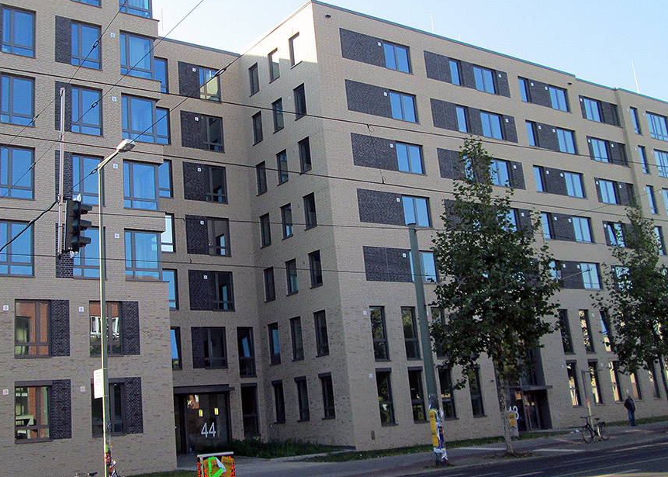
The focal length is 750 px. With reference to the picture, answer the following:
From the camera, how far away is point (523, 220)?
48412mm

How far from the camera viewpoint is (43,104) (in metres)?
31.6

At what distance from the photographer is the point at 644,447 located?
101ft

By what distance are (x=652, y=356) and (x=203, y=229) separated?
989 inches

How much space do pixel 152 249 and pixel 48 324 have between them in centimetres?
582

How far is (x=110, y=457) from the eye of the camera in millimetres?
21965

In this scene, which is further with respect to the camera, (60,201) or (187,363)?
(187,363)

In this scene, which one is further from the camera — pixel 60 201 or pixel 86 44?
pixel 86 44

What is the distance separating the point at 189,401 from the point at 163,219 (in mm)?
11582

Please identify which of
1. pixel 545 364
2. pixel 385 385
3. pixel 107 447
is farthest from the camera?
pixel 545 364

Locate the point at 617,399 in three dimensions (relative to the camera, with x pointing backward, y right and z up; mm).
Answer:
(-50742, 18456, -10432)

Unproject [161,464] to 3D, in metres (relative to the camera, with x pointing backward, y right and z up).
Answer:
(-31.50, -7.25, -9.51)

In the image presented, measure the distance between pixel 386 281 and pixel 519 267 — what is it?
1024 cm

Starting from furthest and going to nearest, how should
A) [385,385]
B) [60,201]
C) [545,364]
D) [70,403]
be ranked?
[545,364] → [385,385] → [70,403] → [60,201]

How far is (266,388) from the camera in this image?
4297 centimetres

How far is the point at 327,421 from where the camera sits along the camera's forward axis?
126 feet

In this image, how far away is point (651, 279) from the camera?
4125 centimetres

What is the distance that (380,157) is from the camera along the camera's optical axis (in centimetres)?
4148

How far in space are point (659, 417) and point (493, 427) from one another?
16248 millimetres

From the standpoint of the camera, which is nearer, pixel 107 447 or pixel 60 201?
pixel 60 201

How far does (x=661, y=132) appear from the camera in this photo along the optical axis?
63.3 m

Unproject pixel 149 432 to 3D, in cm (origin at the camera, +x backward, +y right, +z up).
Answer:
(-3143, -778, -815)

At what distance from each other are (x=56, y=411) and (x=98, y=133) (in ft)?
39.7
